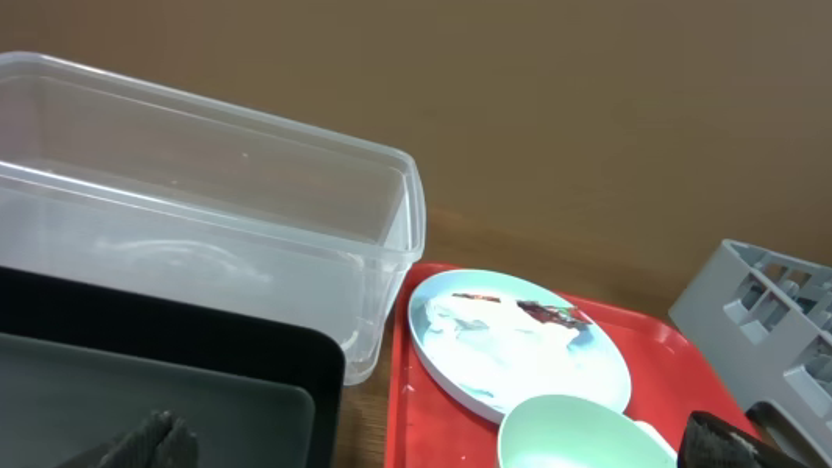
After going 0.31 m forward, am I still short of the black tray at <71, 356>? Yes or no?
No.
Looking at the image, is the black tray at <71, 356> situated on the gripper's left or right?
Left.
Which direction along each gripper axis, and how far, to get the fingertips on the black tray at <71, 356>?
Left by 0.209 m, down by 0.104 m and forward by 0.161 m.
